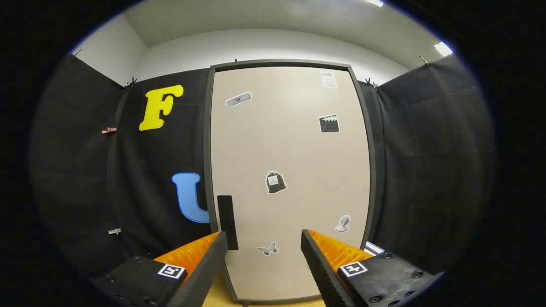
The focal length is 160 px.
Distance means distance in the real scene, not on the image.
### How far apart, point to point, are point x=283, y=55 and point x=392, y=135? Answer in a sentence.
The distance is about 88.5 centimeters.

### Check: point x=369, y=185 nearer than 15 centimeters to camera? True or false?
false

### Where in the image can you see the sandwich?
I can't find the sandwich in this picture.

